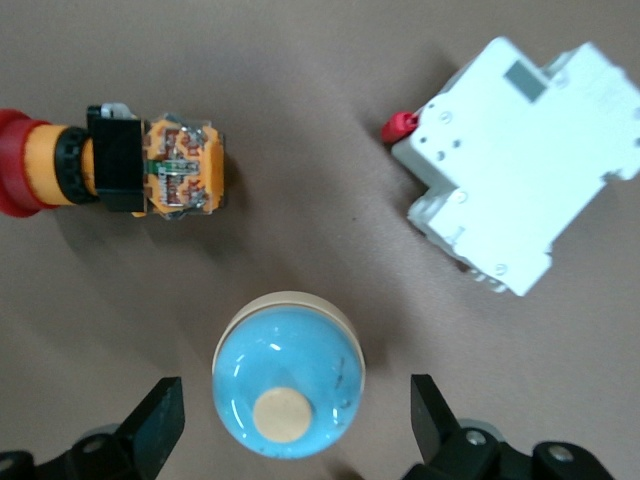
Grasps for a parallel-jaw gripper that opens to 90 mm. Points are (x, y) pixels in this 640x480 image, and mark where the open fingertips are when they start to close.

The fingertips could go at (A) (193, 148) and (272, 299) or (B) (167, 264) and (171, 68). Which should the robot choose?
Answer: B

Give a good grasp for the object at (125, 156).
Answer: [[90, 161], [253, 166]]

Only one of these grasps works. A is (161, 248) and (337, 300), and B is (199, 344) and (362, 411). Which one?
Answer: B

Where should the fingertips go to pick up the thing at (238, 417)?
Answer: [[188, 346], [385, 379]]

